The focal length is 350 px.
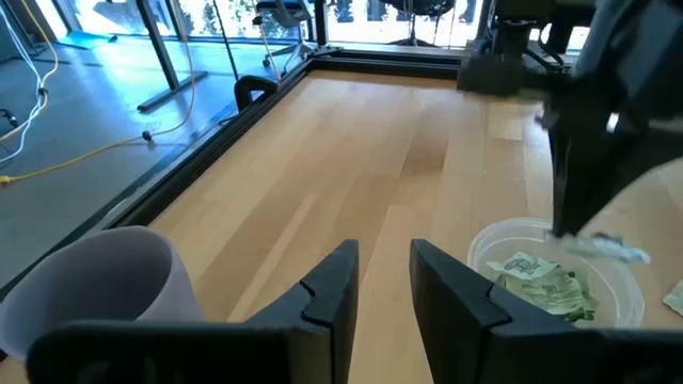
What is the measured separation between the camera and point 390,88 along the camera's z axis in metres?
0.622

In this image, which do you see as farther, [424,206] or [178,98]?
[178,98]

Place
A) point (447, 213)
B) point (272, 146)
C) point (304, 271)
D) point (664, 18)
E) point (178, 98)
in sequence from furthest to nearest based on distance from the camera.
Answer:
1. point (178, 98)
2. point (272, 146)
3. point (447, 213)
4. point (304, 271)
5. point (664, 18)

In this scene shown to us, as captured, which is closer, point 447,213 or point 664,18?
point 664,18

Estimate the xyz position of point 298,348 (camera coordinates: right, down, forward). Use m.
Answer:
(-0.005, 0.017, 0.038)

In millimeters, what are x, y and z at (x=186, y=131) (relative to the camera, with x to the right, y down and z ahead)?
(-1117, -451, 2422)

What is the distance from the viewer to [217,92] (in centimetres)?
294.6

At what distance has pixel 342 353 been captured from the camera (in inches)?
2.73

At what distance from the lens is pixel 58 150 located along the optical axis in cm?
230.7

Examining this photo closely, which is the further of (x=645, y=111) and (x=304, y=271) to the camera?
(x=304, y=271)

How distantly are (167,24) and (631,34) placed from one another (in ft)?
13.534

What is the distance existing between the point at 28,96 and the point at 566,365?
4213mm

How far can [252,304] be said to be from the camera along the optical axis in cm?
28.4

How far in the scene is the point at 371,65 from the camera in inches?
26.36

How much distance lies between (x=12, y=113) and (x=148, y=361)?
3872 millimetres

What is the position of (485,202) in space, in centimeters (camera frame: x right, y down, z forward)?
(15.1, 0.7, 37.0)

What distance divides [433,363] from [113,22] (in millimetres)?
5060

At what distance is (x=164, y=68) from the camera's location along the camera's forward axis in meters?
2.876

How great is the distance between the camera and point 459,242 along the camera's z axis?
32.7 cm

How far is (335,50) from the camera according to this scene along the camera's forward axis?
732 millimetres

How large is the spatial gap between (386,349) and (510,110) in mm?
436

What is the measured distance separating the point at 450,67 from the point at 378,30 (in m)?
2.706

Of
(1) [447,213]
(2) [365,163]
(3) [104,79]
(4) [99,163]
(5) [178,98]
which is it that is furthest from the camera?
(3) [104,79]
